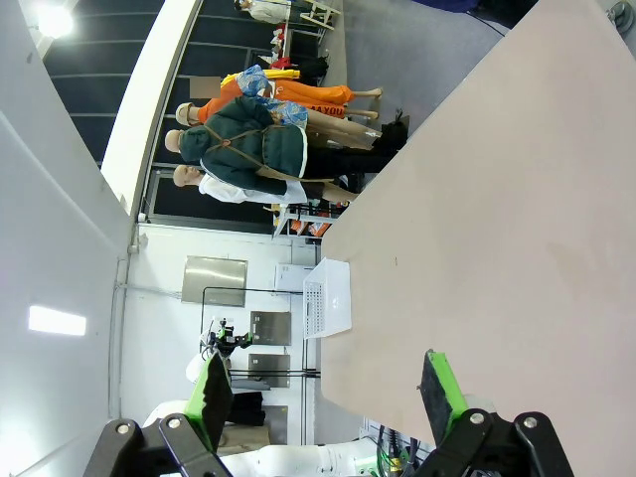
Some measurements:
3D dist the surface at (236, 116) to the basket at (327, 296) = 1.5 meters.
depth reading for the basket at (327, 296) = 1.1 meters.
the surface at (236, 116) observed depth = 2.1 meters.
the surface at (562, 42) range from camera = 0.3 meters.
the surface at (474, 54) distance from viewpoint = 1.7 meters.
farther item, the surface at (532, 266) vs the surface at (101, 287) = The surface at (101, 287).
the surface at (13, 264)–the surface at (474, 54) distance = 3.1 meters.
